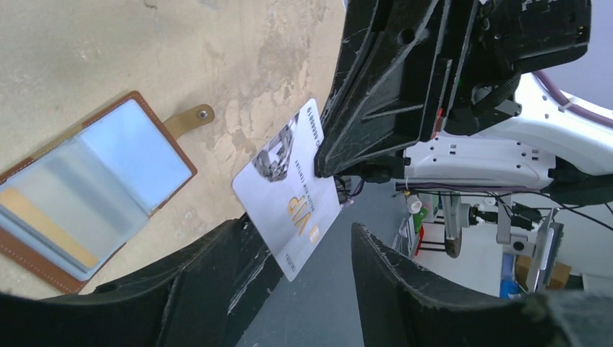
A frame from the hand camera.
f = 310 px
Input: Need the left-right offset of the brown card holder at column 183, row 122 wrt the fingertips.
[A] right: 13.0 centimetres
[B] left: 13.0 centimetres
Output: [B]
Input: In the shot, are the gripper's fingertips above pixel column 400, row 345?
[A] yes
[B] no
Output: [A]
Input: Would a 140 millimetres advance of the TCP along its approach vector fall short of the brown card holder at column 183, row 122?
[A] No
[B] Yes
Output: [B]
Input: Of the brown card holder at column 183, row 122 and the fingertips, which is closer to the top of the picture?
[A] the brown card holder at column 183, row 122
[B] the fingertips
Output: [A]
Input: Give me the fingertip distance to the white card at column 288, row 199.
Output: 1.6 centimetres
